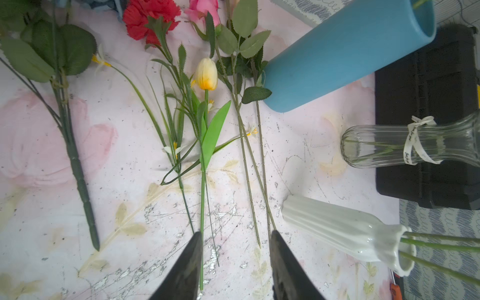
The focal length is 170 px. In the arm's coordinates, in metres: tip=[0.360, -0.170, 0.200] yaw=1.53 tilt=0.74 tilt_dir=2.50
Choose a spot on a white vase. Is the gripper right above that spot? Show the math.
White vase: at (350, 229)
Going straight down, the gripper lands at: (182, 195)
Error right in the picture ≈ 0.194 m
Error up in the picture ≈ -0.038 m
Picture right, in the arm's axes = (cos(yaw), sin(yaw)) = (cos(1.53), sin(1.53)) = (0.041, 0.999)
Picture up, in the arm's axes = (-sin(yaw), cos(yaw)) = (-0.999, 0.041)
Move = error right · picture right + error up · picture up = 0.194 · (0.041, 0.999) + (-0.038) · (-0.999, 0.041) = (0.046, 0.192) m
New position = tip + move = (0.360, -0.170) + (0.046, 0.192) = (0.406, 0.022) m
Distance to move = √(0.046² + 0.192²) = 0.197 m
Lined up (within 0.02 m)? 0.197 ≥ 0.02, so no
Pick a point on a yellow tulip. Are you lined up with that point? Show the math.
Yellow tulip: at (205, 73)
Going straight down, the gripper lands at: (182, 195)
Error right in the picture ≈ 0.021 m
Error up in the picture ≈ 0.167 m
Picture right, in the arm's axes = (cos(yaw), sin(yaw)) = (cos(1.53), sin(1.53)) = (0.041, 0.999)
Picture up, in the arm's axes = (-sin(yaw), cos(yaw)) = (-0.999, 0.041)
Move = error right · picture right + error up · picture up = 0.021 · (0.041, 0.999) + 0.167 · (-0.999, 0.041) = (-0.166, 0.028) m
New position = tip + move = (0.360, -0.170) + (-0.166, 0.028) = (0.194, -0.142) m
Distance to move = √((-0.166)² + 0.028²) = 0.168 m
Lined up (within 0.02 m)? 0.168 ≥ 0.02, so no
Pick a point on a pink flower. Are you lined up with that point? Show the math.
Pink flower: at (200, 10)
Going straight down, the gripper lands at: (182, 195)
Error right in the picture ≈ 0.010 m
Error up in the picture ≈ 0.249 m
Picture right, in the arm's axes = (cos(yaw), sin(yaw)) = (cos(1.53), sin(1.53)) = (0.041, 0.999)
Picture up, in the arm's axes = (-sin(yaw), cos(yaw)) = (-0.999, 0.041)
Move = error right · picture right + error up · picture up = 0.010 · (0.041, 0.999) + 0.249 · (-0.999, 0.041) = (-0.248, 0.020) m
New position = tip + move = (0.360, -0.170) + (-0.248, 0.020) = (0.112, -0.150) m
Distance to move = √((-0.248)² + 0.020²) = 0.249 m
Lined up (within 0.02 m)? 0.249 ≥ 0.02, so no
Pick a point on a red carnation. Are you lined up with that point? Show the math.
Red carnation: at (134, 23)
Going straight down, the gripper lands at: (182, 195)
Error right in the picture ≈ -0.072 m
Error up in the picture ≈ 0.209 m
Picture right, in the arm's axes = (cos(yaw), sin(yaw)) = (cos(1.53), sin(1.53)) = (0.041, 0.999)
Picture up, in the arm's axes = (-sin(yaw), cos(yaw)) = (-0.999, 0.041)
Move = error right · picture right + error up · picture up = -0.072 · (0.041, 0.999) + 0.209 · (-0.999, 0.041) = (-0.212, -0.063) m
New position = tip + move = (0.360, -0.170) + (-0.212, -0.063) = (0.148, -0.233) m
Distance to move = √((-0.212)² + (-0.063)²) = 0.221 m
Lined up (within 0.02 m)? 0.221 ≥ 0.02, so no
